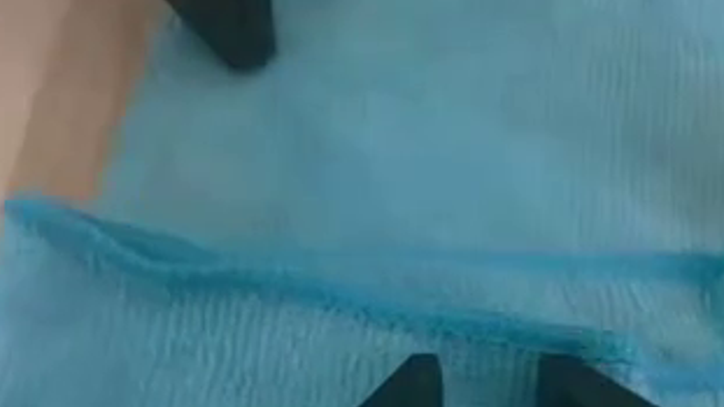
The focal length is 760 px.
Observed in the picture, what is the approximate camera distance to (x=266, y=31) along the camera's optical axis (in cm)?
16.5

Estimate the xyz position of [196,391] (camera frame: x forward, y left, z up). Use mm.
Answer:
(136, 29, -34)

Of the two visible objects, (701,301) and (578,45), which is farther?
(578,45)

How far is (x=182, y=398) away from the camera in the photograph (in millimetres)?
136

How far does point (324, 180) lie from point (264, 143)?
16 millimetres

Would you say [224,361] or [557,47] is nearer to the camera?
[224,361]

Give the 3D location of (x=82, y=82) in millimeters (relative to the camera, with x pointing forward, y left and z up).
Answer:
(177, 63, 27)

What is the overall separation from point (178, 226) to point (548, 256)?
73 mm

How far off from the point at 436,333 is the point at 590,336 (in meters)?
0.027

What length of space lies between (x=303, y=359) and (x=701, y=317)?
0.072m

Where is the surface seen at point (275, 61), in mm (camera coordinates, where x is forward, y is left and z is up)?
(169, 18, 31)

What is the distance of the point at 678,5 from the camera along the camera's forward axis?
0.163 m

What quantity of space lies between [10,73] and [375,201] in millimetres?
93

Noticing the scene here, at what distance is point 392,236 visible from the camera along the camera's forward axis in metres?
0.145

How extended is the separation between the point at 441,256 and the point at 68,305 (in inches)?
2.82

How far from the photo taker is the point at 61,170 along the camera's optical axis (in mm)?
166

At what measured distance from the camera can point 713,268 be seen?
0.441ft

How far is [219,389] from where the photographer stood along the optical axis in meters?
0.136

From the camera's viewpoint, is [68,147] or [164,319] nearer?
[164,319]

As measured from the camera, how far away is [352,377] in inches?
5.25

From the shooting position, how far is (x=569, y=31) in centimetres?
16.3
